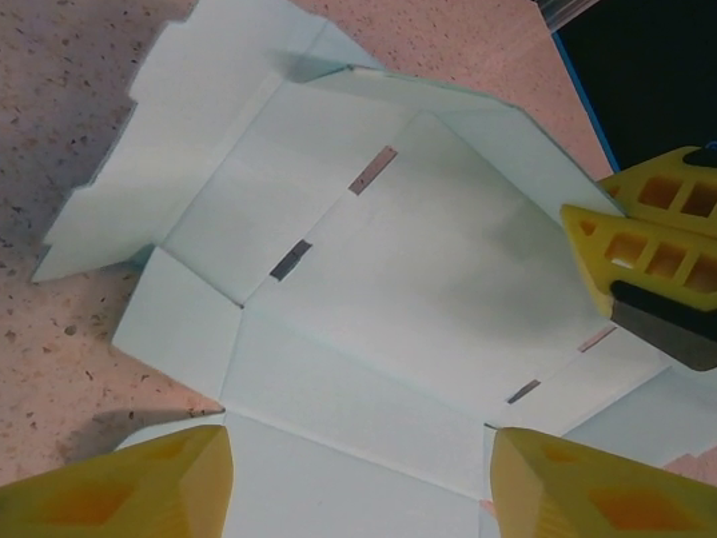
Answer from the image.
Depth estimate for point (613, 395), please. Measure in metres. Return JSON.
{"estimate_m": 0.246}
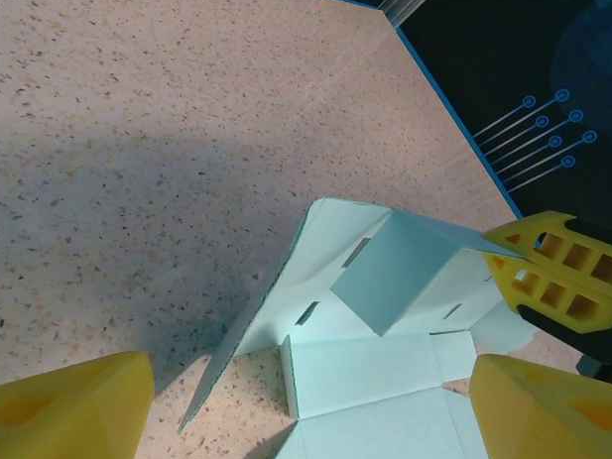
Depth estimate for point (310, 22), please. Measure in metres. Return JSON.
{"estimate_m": 0.423}
